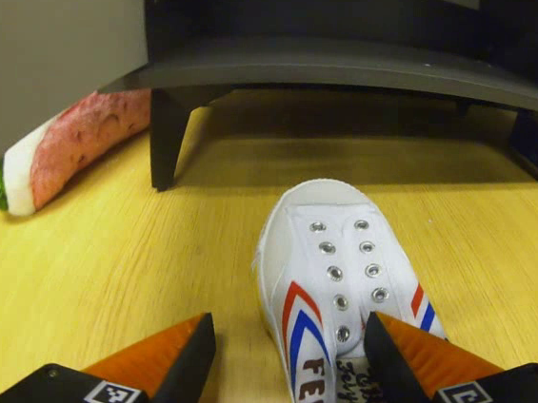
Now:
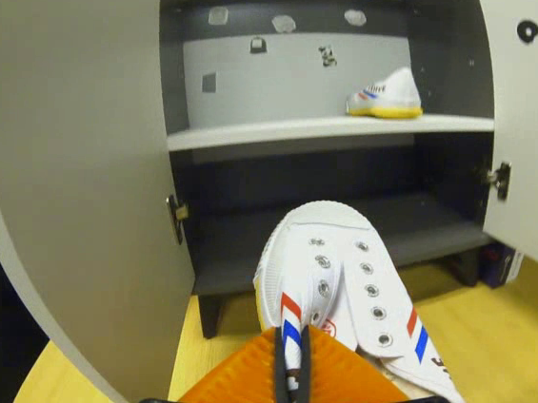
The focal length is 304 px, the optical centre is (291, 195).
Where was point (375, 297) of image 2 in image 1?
moved
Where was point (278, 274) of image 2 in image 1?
moved
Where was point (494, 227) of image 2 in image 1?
out of view
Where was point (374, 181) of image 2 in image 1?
[432, 32]
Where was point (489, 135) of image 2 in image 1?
out of view
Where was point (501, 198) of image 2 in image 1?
out of view
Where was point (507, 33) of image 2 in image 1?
out of view
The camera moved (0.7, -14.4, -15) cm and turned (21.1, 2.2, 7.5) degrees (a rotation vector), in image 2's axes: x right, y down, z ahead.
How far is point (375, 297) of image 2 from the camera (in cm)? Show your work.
Match in image 1: it moved, so can't triangulate
Depth by eye ≈ 16.0 cm
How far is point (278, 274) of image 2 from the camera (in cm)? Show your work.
Match in image 1: it moved, so can't triangulate
Depth by eye ≈ 16.6 cm
